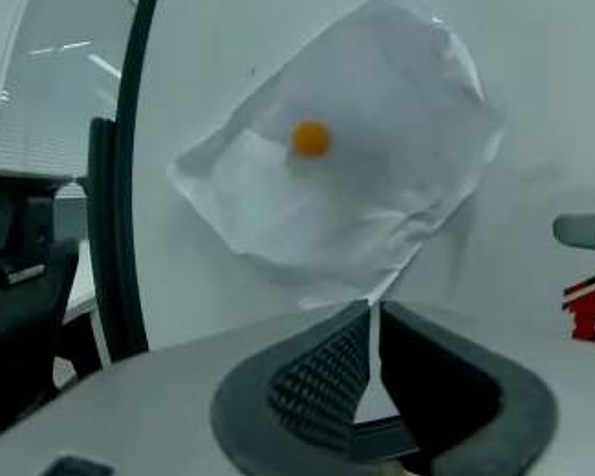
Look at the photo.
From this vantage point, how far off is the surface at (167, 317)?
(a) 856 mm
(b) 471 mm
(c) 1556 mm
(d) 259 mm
(d)

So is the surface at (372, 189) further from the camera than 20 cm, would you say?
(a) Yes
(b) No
(a)

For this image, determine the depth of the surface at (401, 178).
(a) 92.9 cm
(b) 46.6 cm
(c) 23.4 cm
(c)

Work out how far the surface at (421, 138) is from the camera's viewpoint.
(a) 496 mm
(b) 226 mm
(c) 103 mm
(b)

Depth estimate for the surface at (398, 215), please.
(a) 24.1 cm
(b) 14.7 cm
(a)

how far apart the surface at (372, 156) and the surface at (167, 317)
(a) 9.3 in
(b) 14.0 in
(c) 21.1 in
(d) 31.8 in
(a)

